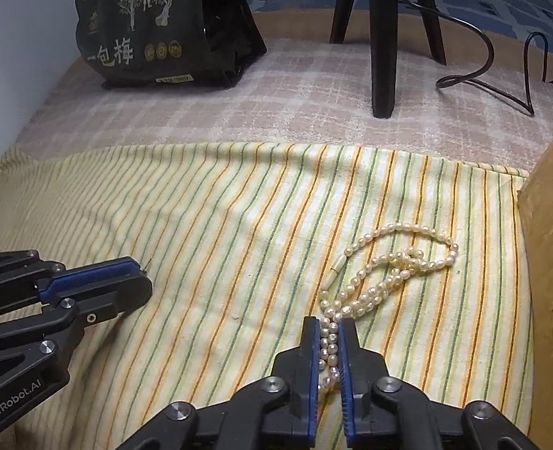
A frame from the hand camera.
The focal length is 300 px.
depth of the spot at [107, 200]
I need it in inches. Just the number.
7.6
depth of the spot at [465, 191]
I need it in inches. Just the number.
5.4
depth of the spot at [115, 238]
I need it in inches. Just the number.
6.8
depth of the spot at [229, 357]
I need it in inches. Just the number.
4.8
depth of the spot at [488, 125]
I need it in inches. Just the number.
6.5
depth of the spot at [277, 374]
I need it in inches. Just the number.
3.4
